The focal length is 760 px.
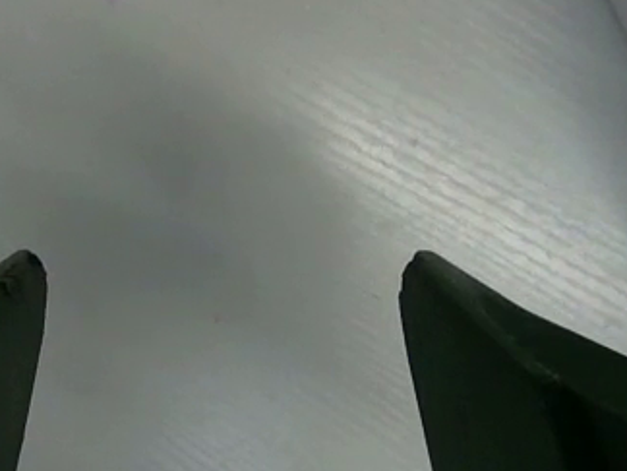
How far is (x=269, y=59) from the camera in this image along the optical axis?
0.282 metres

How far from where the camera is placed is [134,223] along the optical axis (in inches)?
11.30

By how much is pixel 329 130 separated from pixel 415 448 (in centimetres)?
12.3

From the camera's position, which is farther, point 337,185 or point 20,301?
point 337,185

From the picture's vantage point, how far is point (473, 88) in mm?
286

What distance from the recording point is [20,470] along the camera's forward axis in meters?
0.296

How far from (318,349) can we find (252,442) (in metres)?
0.044

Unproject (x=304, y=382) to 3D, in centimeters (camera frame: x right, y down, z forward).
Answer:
(-0.4, 5.5, 29.6)

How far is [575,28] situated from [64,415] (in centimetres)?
24.2

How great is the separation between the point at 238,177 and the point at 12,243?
9.2 centimetres

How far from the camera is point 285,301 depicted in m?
0.292

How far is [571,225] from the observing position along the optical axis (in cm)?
29.3

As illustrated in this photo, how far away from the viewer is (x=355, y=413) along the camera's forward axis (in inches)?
11.74

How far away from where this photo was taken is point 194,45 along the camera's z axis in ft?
0.919

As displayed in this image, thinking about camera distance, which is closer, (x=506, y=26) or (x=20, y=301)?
(x=20, y=301)

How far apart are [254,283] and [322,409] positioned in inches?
2.12

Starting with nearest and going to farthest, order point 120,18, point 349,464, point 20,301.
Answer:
point 20,301 → point 120,18 → point 349,464

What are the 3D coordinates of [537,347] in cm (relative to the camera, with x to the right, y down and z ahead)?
(2.7, 1.4, 9.9)

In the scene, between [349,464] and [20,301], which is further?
[349,464]

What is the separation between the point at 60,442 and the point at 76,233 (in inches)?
3.21

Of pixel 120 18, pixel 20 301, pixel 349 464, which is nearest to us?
pixel 20 301

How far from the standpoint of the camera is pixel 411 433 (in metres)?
0.300

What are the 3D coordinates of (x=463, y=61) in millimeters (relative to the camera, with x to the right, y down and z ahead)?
(55, -65, 285)
